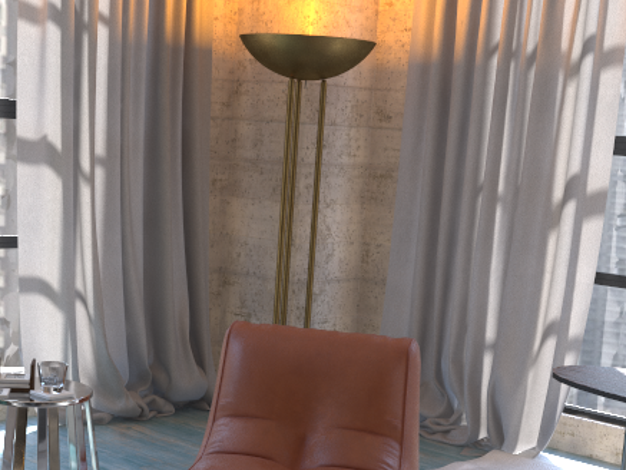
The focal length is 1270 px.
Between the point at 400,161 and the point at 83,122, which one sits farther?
the point at 400,161

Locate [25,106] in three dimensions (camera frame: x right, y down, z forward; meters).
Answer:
(-1.27, -0.57, 5.60)

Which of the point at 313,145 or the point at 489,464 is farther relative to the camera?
the point at 313,145

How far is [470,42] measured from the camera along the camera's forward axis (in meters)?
6.11

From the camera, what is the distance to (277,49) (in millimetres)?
5565

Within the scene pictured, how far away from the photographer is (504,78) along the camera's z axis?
5.94 meters

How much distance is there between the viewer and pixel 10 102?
5.76 metres

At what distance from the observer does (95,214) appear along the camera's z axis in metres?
5.88

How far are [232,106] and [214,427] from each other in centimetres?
279

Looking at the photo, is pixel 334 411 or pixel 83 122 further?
pixel 83 122

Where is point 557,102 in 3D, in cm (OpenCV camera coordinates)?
(108, -58, 577)

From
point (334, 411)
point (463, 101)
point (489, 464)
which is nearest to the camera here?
point (334, 411)

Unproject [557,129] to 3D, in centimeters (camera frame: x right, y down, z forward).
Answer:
(108, -46, 573)

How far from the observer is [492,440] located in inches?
230

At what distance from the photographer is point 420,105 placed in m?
6.35

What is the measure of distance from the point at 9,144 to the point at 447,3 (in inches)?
85.8

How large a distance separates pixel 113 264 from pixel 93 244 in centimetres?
19

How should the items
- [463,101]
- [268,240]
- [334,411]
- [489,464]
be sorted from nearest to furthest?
[334,411] → [489,464] → [463,101] → [268,240]

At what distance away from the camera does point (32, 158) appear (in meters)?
5.65

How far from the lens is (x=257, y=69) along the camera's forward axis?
21.6ft

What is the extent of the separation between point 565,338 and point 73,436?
8.47 feet

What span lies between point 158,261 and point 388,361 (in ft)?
7.12

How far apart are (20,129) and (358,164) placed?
1902 mm
